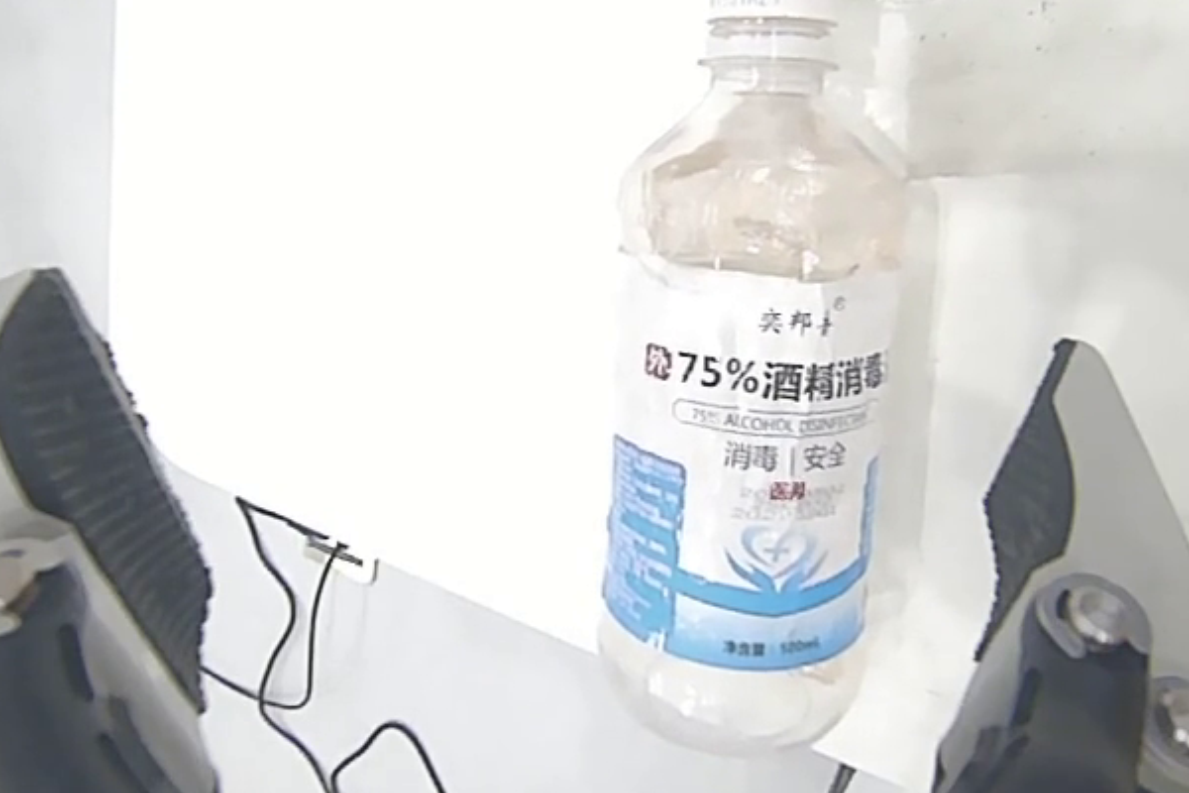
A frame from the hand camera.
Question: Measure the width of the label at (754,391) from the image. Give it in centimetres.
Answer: I'd estimate 6.0 cm.

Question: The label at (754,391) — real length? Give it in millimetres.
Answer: 89 mm.

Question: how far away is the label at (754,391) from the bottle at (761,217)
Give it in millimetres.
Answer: That's roughly 37 mm.

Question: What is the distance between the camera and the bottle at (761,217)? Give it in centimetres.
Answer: It's 19.7 cm away.

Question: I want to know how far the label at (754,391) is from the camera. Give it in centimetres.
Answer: Roughly 20.2 cm.

